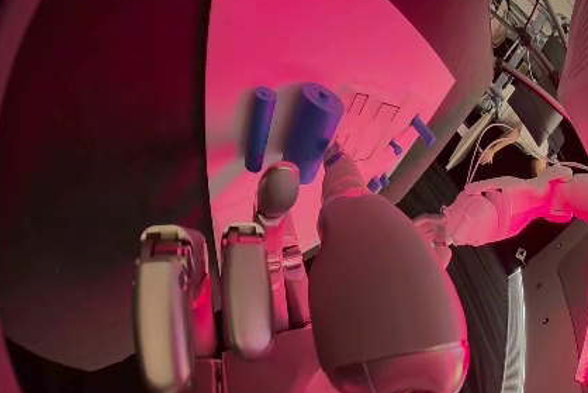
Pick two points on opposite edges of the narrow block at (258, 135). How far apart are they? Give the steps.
Physical size ≈ 5.0 cm
Edges: (254, 172), (264, 87)
Apparent size = √((264 − 254)² + (172 − 87)²) = 86 px
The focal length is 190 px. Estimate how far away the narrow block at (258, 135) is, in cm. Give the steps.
Depth = focal length × physical size / apparent size = 190 × 5.0 / 86 = 11.0 cm
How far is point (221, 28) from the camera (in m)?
0.07
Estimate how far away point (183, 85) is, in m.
0.08
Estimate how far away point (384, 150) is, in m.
0.28
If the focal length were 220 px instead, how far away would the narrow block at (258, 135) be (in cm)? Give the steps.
Depth = focal length × physical size / apparent size = 220 × 5.0 / 86 = 12.8 cm
